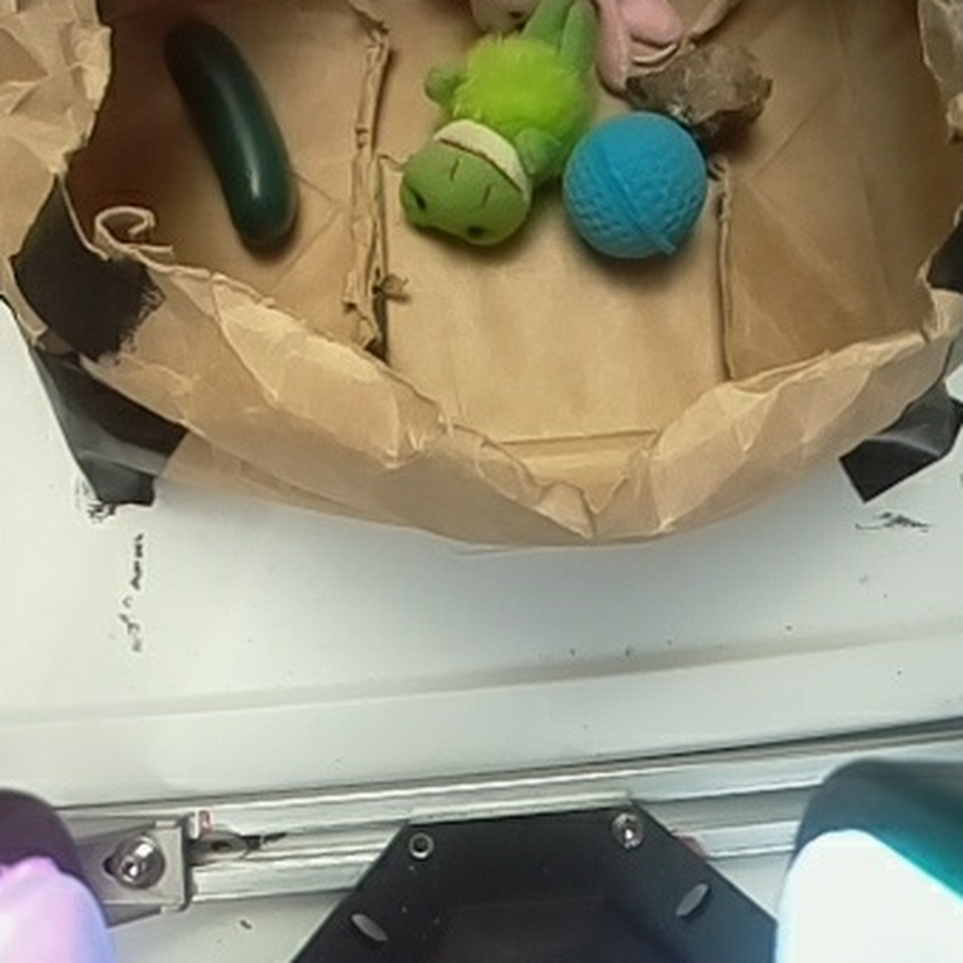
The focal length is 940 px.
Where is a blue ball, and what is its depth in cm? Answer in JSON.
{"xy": [635, 179], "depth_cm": 25.8}
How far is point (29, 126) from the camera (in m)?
0.18
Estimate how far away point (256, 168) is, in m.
0.28
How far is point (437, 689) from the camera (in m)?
0.28
